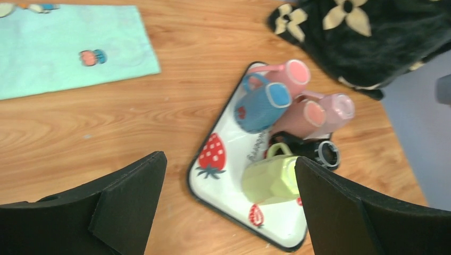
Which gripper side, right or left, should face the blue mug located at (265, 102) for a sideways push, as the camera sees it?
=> right
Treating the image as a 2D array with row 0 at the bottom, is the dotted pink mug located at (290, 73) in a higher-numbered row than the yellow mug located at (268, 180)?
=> yes
